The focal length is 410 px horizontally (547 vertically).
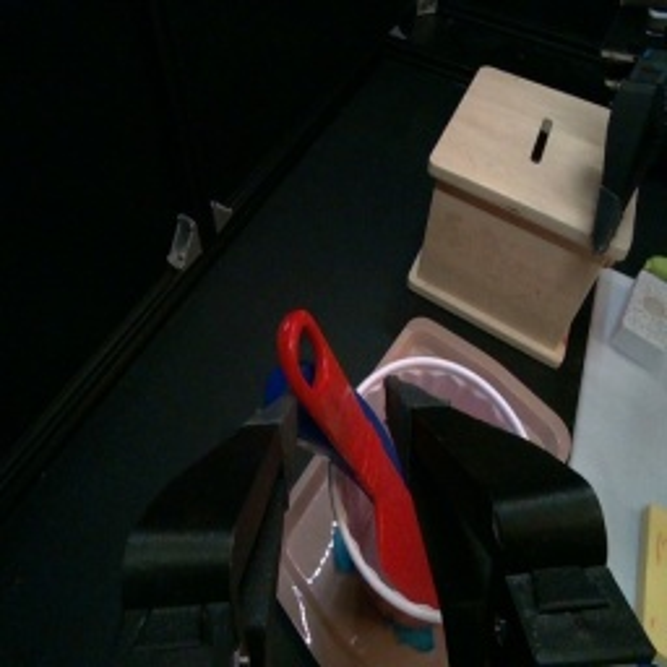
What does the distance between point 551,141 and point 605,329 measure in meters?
0.14

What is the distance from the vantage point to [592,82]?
0.59m

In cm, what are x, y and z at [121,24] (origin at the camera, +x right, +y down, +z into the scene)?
(-14.3, -15.7, 27.1)

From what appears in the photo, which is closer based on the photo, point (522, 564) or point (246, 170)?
point (522, 564)

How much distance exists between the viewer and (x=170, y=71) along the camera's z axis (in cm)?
30.5

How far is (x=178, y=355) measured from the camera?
35.5 centimetres

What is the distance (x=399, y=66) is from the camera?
23.81 inches

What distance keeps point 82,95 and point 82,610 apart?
0.825 ft

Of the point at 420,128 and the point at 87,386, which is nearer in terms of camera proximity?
the point at 87,386

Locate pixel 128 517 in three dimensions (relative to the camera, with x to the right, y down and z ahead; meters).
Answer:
(-0.147, 0.098, 0.290)

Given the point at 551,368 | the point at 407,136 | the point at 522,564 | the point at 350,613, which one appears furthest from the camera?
the point at 407,136

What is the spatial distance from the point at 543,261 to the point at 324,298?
18.8cm

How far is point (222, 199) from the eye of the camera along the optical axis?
0.42 m

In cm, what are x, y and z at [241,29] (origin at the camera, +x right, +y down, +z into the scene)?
(-8.5, -20.8, 36.8)

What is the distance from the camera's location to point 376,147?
50.8 centimetres

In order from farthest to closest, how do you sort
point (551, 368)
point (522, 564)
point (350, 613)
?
point (551, 368)
point (350, 613)
point (522, 564)

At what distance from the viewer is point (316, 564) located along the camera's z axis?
0.910 ft

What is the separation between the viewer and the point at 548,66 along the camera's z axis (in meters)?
0.61

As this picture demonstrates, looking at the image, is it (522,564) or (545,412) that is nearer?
(522,564)

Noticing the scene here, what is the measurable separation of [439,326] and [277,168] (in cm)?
23.2

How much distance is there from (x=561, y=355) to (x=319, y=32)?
14.79 inches

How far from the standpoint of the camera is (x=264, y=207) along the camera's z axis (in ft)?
1.48

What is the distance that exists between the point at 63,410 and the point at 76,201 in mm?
119
